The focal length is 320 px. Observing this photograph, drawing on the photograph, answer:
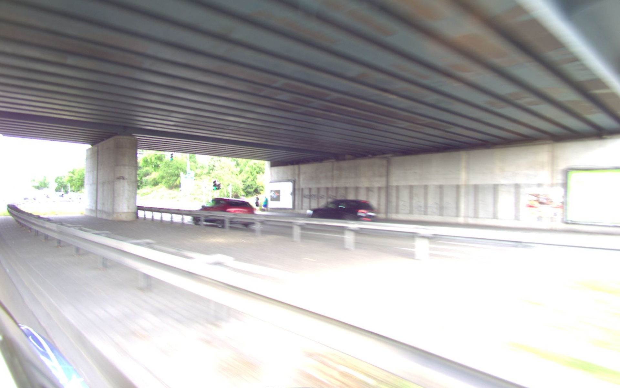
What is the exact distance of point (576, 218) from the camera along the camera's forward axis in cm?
1607

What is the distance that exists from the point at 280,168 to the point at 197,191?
5145cm

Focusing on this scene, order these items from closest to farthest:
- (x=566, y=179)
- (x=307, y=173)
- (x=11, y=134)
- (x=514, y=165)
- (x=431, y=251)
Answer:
(x=431, y=251) < (x=566, y=179) < (x=514, y=165) < (x=11, y=134) < (x=307, y=173)

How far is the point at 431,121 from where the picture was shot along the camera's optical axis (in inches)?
576

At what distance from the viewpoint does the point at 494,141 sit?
1915 cm

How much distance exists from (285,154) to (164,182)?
5915 cm

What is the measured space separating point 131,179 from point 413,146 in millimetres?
17624

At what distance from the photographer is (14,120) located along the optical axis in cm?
1672

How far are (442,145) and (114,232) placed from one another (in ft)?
61.4

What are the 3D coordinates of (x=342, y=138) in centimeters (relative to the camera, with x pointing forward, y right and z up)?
(2028, 232, 332)

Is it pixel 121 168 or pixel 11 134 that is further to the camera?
pixel 11 134

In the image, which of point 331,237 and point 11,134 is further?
point 11,134

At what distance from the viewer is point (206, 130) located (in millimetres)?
18097

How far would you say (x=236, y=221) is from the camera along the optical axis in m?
15.2

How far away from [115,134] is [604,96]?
22.0 m

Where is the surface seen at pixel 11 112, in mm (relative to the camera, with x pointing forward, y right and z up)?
(16013, -14611, 3906)

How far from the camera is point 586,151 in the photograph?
15.9m

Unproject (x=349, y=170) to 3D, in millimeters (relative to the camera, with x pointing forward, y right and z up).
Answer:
(26359, 3606, 1783)

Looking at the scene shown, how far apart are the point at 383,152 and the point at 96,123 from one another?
19073 millimetres

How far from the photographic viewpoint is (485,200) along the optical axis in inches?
753

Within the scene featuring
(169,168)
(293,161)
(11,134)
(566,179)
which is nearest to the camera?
(566,179)

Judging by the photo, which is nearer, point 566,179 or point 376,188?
point 566,179

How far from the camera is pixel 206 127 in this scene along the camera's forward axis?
1721cm
